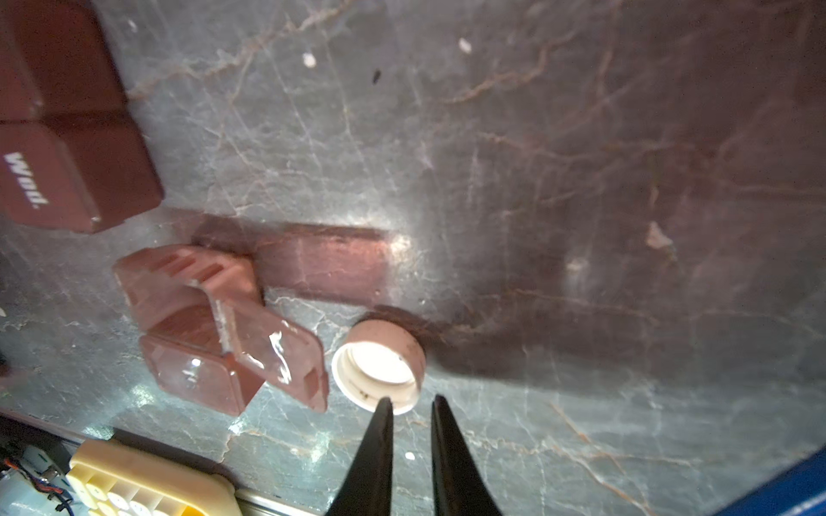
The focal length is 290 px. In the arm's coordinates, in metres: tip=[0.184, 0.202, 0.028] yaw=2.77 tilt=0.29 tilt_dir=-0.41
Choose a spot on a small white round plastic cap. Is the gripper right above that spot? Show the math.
Small white round plastic cap: pixel (380, 362)
Going straight down, the gripper lands at: (413, 390)
Gap right in the image ≈ -0.013 m
Gap up in the image ≈ 0.006 m
Image right, in the arm's axes = (cos(yaw), sin(yaw)) = (cos(2.77), sin(2.77)) = (-0.932, 0.363)
Image up, in the arm's axes = (-sin(yaw), cos(yaw)) = (-0.363, -0.932)
Move = gap right * image right + gap up * image up = -0.013 * (-0.932, 0.363) + 0.006 * (-0.363, -0.932) = (0.010, -0.010) m
Goal = tip + move = (0.184, 0.202) + (0.010, -0.010) = (0.194, 0.192) m
Length of the move = sqrt(0.010^2 + (-0.010)^2) = 0.014 m
Lined up (within 0.02 m)? 0.014 < 0.02, so yes
